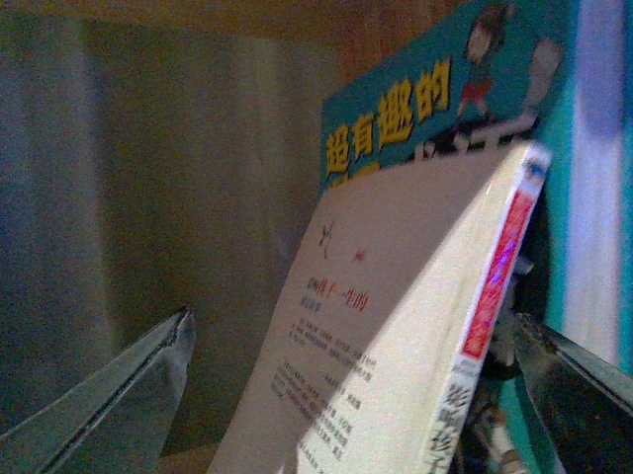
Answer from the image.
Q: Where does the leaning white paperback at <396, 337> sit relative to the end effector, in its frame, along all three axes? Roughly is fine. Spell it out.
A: Right by two centimetres; down by two centimetres; forward by two centimetres.
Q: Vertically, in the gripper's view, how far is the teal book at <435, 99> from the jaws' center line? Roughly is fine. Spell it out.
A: Up by four centimetres.
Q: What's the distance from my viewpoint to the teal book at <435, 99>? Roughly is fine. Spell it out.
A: Sixteen centimetres.
